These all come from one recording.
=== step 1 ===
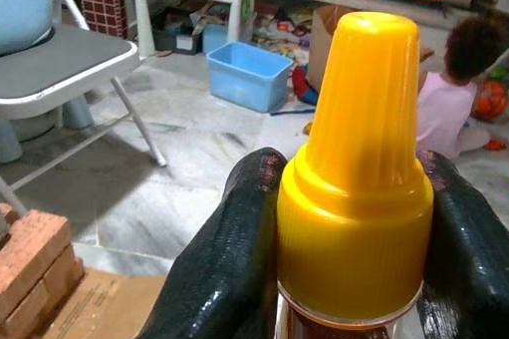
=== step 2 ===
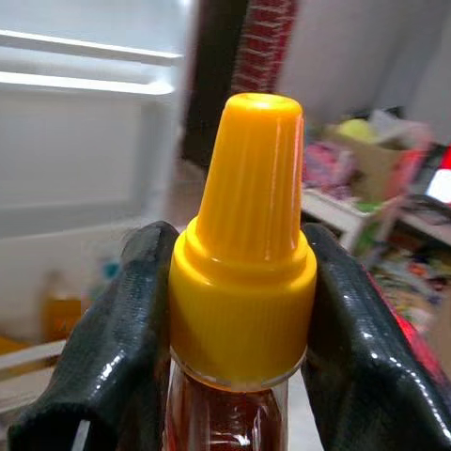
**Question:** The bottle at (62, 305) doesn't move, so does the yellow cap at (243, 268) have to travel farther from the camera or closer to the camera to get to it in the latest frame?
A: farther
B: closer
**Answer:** A: farther

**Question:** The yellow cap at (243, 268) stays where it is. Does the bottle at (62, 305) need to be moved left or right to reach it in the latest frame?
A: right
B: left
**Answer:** A: right

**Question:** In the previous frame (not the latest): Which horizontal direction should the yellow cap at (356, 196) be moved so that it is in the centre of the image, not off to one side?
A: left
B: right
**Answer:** A: left

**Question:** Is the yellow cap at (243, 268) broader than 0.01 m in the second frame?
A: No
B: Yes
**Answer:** B: Yes

